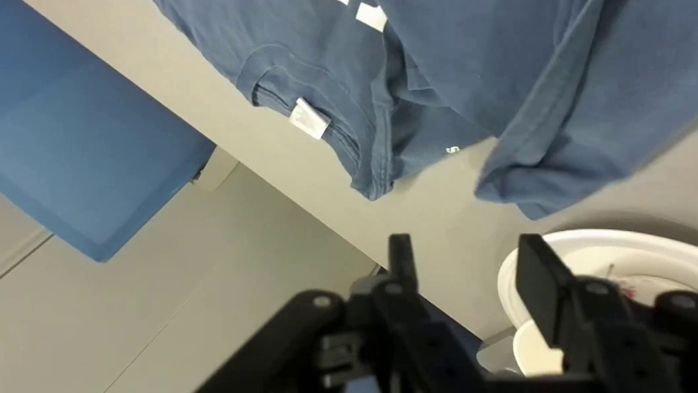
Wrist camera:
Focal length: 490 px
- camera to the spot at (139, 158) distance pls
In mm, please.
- 912 millimeters
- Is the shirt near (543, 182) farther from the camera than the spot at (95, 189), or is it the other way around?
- The spot at (95, 189)
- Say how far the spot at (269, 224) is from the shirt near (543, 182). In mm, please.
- 1612 millimeters
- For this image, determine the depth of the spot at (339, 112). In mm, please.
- 415 millimeters
